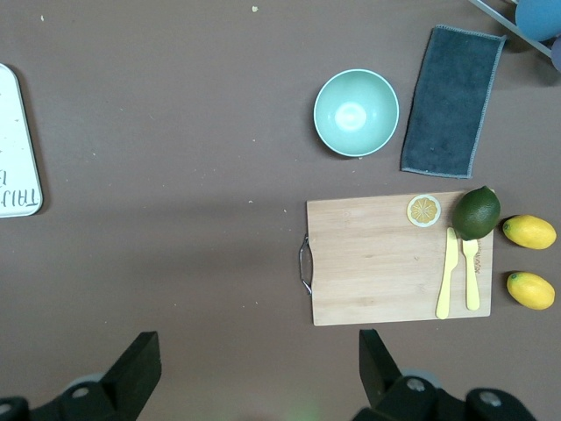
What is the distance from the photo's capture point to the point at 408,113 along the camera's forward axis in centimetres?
58.1

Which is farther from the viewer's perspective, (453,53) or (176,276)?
(176,276)

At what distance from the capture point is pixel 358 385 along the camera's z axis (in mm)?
665

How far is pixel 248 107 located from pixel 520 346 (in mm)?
677

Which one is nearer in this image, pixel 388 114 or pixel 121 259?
pixel 388 114

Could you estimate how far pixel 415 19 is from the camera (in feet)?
1.821

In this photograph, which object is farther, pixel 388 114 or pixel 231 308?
pixel 231 308

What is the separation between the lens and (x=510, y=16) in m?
0.552

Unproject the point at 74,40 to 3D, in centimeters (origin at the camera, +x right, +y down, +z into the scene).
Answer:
(-35.5, -29.2, 57.3)

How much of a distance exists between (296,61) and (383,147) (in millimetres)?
209

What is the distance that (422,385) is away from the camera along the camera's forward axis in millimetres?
102

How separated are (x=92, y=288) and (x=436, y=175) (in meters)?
0.673

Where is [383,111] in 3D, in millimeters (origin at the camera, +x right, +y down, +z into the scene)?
(166, -165, 557)

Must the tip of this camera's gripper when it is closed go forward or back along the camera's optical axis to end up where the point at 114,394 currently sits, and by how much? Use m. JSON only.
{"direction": "back", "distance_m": 0.052}

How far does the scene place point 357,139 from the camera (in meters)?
0.576

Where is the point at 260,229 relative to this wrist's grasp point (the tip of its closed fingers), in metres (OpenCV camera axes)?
(-0.029, -0.028, 0.455)

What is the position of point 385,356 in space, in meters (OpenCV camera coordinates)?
(0.038, 0.053, 0.124)

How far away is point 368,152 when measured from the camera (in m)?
0.553

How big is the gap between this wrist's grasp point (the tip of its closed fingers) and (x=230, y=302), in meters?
0.500

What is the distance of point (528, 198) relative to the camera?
59.9 cm

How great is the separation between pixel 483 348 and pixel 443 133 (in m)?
0.416

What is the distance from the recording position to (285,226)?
617mm

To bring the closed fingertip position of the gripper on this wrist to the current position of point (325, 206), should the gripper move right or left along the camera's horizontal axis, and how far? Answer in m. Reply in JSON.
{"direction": "right", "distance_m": 0.087}

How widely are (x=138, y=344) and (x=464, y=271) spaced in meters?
0.618

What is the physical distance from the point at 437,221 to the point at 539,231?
0.160m
